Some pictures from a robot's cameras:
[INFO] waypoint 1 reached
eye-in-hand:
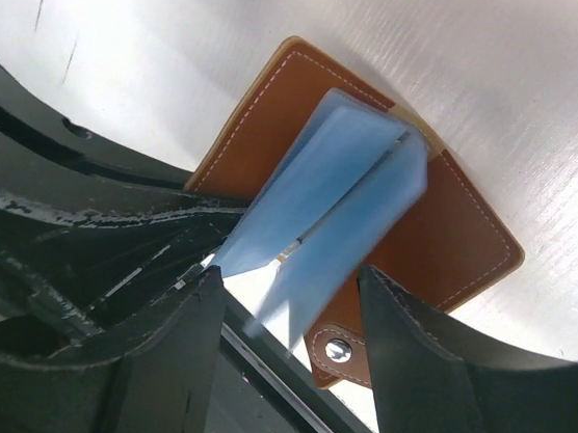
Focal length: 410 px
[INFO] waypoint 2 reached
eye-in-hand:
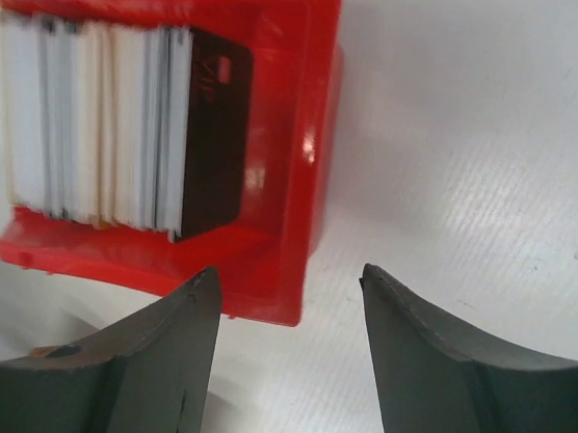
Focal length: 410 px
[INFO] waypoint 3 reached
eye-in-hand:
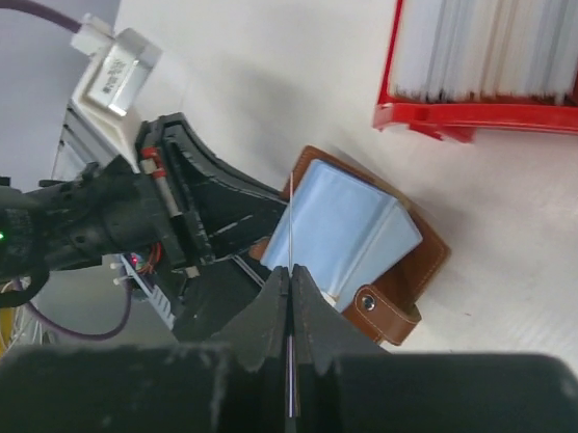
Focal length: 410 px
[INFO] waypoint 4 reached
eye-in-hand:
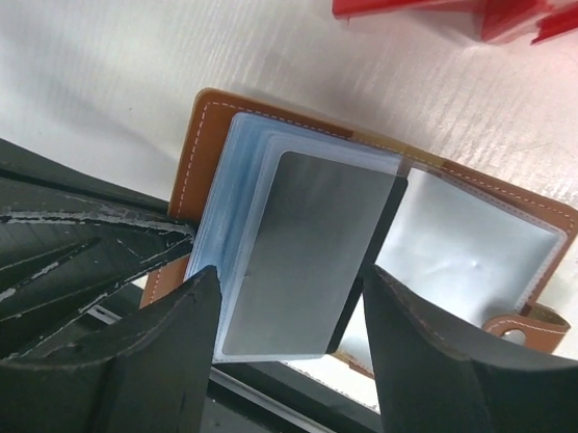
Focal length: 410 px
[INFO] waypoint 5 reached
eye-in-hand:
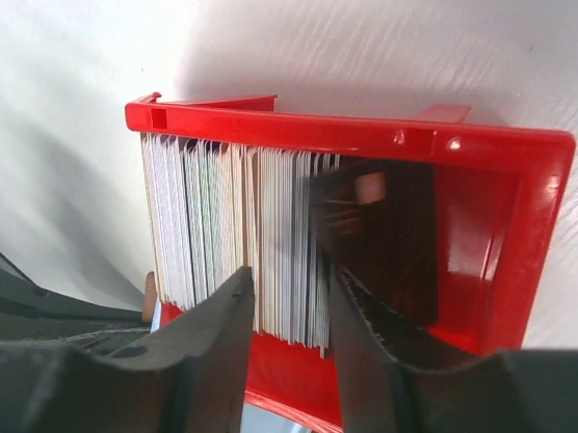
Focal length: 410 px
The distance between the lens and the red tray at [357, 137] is 12 cm.
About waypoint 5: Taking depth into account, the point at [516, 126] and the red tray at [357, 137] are 9 cm apart.
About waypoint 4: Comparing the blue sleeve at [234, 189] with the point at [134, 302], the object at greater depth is the point at [134, 302].
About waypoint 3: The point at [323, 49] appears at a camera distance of 34 cm.
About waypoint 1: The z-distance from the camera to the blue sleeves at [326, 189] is 16 cm.
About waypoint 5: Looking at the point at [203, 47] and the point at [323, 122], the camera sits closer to the point at [323, 122].
